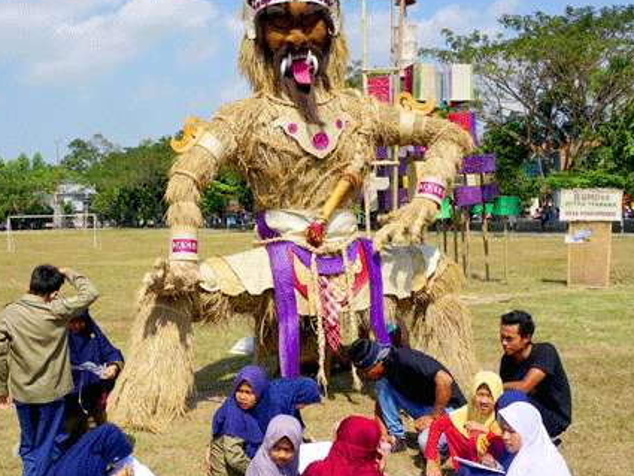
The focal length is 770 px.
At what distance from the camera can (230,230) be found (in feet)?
177

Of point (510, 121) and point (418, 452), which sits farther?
point (510, 121)

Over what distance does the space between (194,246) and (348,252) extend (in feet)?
3.89

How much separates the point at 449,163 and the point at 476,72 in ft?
101

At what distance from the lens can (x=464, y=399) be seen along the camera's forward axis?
5.62m

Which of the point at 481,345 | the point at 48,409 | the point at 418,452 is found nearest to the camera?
the point at 48,409

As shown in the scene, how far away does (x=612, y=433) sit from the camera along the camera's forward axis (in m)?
5.84

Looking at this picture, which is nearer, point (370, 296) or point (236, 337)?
point (370, 296)

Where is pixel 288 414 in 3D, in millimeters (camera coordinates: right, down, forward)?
(-178, 1070, 4737)

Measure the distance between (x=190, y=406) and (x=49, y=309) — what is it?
86.2 inches

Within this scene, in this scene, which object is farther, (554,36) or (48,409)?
(554,36)

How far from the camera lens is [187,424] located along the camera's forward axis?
5.90 meters

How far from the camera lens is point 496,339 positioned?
9.40 metres

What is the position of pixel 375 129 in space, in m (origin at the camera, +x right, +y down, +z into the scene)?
(0.47, -0.89, 6.39)

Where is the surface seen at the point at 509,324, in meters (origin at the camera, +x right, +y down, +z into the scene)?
(1.14, 0.52, 4.83)

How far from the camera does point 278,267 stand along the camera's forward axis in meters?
5.84

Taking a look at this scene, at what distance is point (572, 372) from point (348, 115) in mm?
3450

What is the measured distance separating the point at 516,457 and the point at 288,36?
3705mm

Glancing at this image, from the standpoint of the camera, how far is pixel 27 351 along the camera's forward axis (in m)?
4.38

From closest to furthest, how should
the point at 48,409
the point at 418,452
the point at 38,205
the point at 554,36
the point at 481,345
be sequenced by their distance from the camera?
the point at 48,409 → the point at 418,452 → the point at 481,345 → the point at 554,36 → the point at 38,205

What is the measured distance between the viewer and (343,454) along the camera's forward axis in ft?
11.4

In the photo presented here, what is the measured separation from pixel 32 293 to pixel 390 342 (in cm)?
289

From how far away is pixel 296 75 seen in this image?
6025 mm
